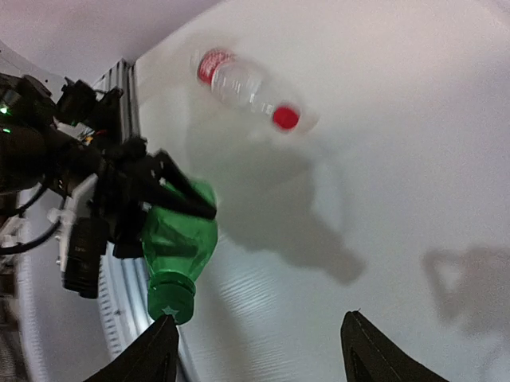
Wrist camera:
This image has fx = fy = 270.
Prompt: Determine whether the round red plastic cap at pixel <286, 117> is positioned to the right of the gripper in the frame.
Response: Yes.

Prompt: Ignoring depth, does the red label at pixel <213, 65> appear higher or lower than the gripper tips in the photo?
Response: Higher.

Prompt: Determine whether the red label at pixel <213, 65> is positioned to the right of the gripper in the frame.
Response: No.

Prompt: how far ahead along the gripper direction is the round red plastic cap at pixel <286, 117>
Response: 0.259 m forward.

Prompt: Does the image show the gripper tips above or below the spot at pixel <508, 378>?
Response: Above.

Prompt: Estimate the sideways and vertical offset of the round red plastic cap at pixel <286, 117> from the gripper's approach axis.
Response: 0.036 m right, 0.034 m up.

